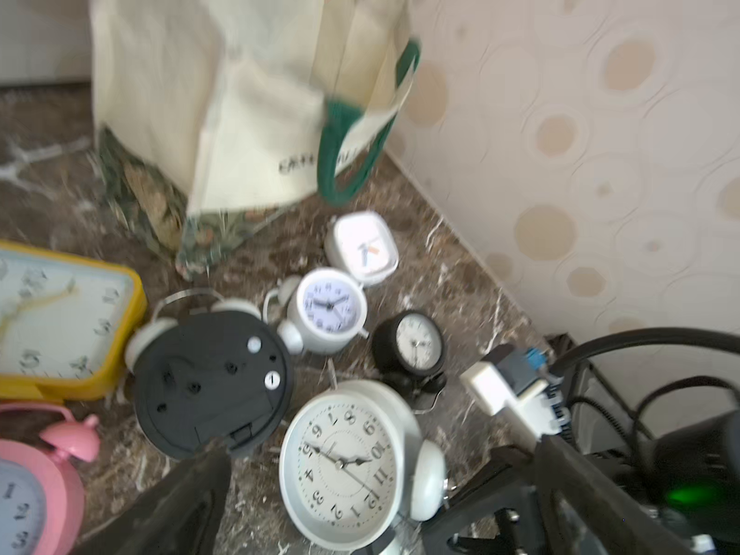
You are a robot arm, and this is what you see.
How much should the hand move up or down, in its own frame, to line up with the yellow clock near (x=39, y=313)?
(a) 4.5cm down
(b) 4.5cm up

(a)

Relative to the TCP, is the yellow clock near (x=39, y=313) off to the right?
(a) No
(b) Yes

(a)

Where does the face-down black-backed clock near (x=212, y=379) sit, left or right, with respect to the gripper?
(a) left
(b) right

(a)

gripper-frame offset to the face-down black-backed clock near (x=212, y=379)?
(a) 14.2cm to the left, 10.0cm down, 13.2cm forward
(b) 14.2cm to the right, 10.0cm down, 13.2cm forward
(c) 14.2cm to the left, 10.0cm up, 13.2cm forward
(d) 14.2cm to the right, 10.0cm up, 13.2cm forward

(a)

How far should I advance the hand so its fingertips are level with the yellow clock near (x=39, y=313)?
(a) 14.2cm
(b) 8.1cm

(a)

